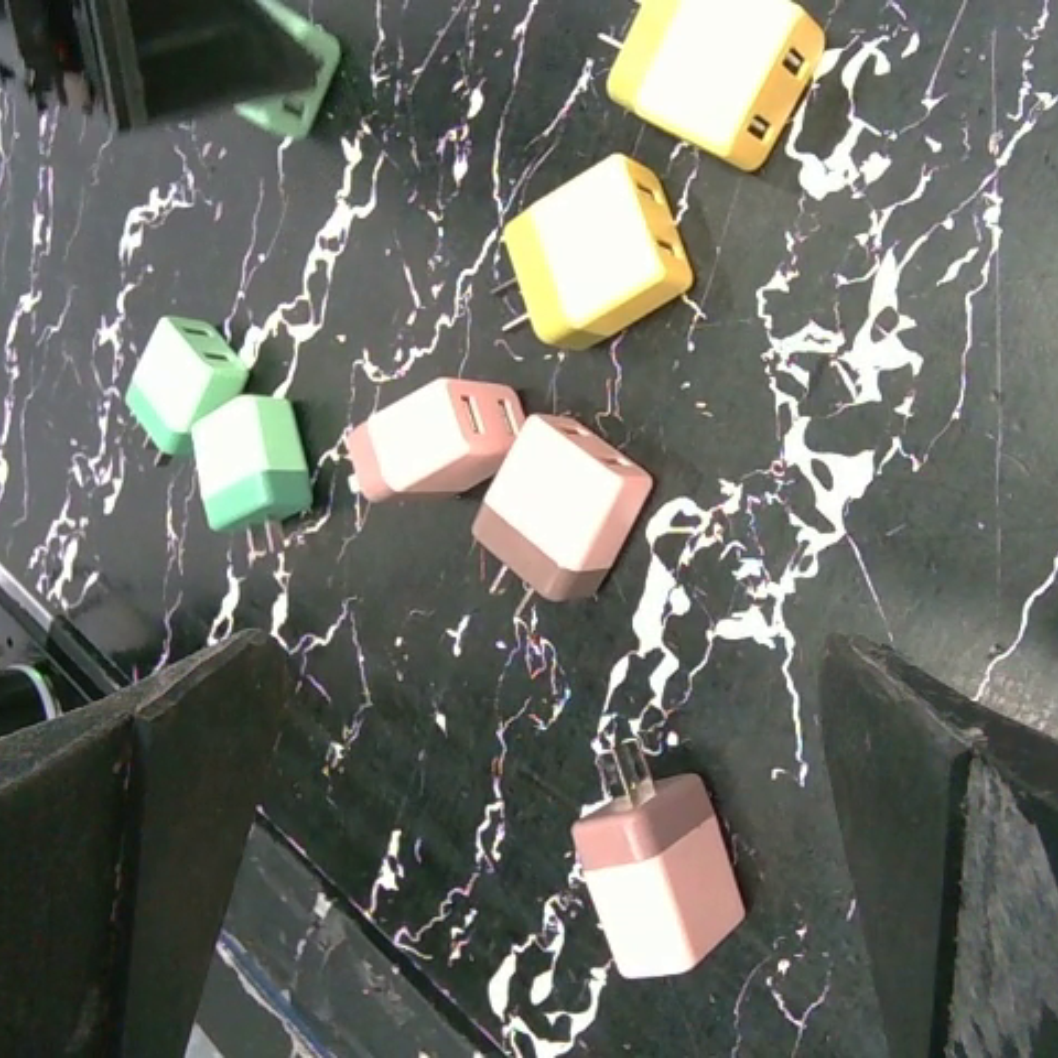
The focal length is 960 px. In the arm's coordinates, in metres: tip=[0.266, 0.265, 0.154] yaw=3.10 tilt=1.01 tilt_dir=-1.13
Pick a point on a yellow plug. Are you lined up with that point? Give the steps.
Yellow plug: at (596, 247)
Going straight down, the gripper lands at: (858, 590)
Gap right in the picture ≈ -0.066 m
Gap up in the picture ≈ 0.097 m
Picture right, in the arm's axes = (cos(yaw), sin(yaw)) = (cos(3.10), sin(3.10)) = (-0.999, 0.042)
Picture up, in the arm's axes = (-sin(yaw), cos(yaw)) = (-0.042, -0.999)
Move = gap right × picture right + gap up × picture up = -0.066 × (-0.999, 0.042) + 0.097 × (-0.042, -0.999) = (0.062, -0.100) m
Goal = tip + move = (0.266, 0.265) + (0.062, -0.100) = (0.328, 0.165) m
Distance to move = √(0.062² + (-0.100)²) = 0.118 m
Lined up (within 0.02 m)? 0.118 ≥ 0.02, so no
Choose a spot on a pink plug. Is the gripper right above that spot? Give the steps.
Pink plug: at (426, 450)
Going straight down, the gripper lands at: (858, 590)
Gap right in the picture ≈ -0.121 m
Gap up in the picture ≈ 0.041 m
Picture right, in the arm's axes = (cos(yaw), sin(yaw)) = (cos(3.10), sin(3.10)) = (-0.999, 0.042)
Picture up, in the arm's axes = (-sin(yaw), cos(yaw)) = (-0.042, -0.999)
Move = gap right × picture right + gap up × picture up = -0.121 × (-0.999, 0.042) + 0.041 × (-0.042, -0.999) = (0.119, -0.046) m
Goal = tip + move = (0.266, 0.265) + (0.119, -0.046) = (0.385, 0.219) m
Distance to move = √(0.119² + (-0.046)²) = 0.128 m
Lined up (within 0.02 m)? 0.128 ≥ 0.02, so no
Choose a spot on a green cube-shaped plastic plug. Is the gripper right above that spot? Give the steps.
Green cube-shaped plastic plug: at (186, 375)
Going straight down, the gripper lands at: (858, 590)
Gap right in the picture ≈ -0.271 m
Gap up in the picture ≈ 0.079 m
Picture right, in the arm's axes = (cos(yaw), sin(yaw)) = (cos(3.10), sin(3.10)) = (-0.999, 0.042)
Picture up, in the arm's axes = (-sin(yaw), cos(yaw)) = (-0.042, -0.999)
Move = gap right × picture right + gap up × picture up = -0.271 × (-0.999, 0.042) + 0.079 × (-0.042, -0.999) = (0.267, -0.090) m
Goal = tip + move = (0.266, 0.265) + (0.267, -0.090) = (0.533, 0.175) m
Distance to move = √(0.267² + (-0.090)²) = 0.282 m
Lined up (within 0.02 m)? 0.282 ≥ 0.02, so no
